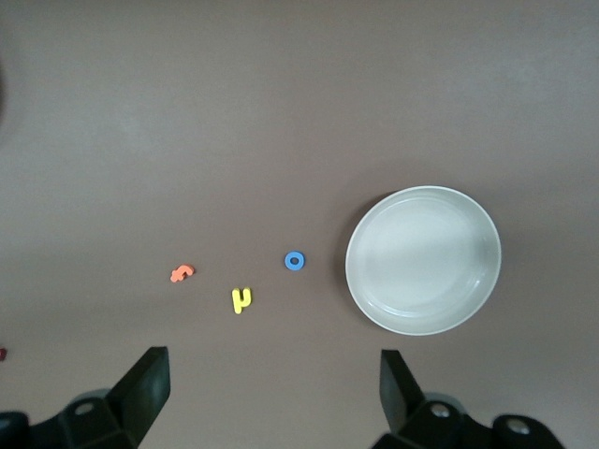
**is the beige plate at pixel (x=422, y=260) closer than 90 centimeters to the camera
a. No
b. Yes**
b

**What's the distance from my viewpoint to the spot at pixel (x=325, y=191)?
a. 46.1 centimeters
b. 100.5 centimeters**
a

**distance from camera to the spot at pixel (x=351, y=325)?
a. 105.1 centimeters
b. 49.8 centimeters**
b

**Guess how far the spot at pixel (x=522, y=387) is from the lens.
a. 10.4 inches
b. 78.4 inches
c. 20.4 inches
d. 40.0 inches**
c

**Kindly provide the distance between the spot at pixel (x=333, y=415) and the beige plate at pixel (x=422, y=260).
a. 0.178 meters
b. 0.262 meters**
b

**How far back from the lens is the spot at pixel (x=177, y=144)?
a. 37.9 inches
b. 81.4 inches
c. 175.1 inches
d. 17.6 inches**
d

